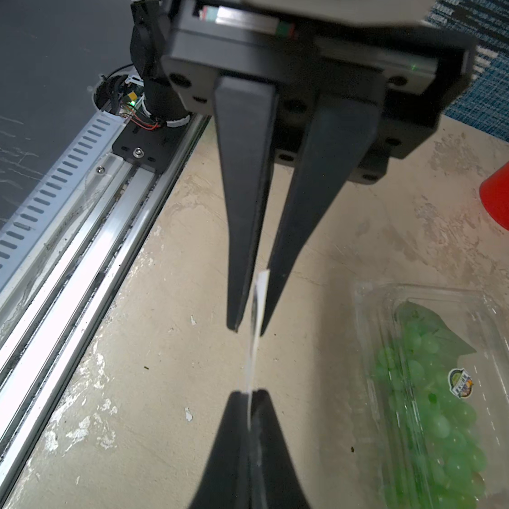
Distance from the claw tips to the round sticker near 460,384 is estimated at 25 cm.
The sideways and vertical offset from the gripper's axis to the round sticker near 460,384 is 18 cm to the right and 13 cm down.
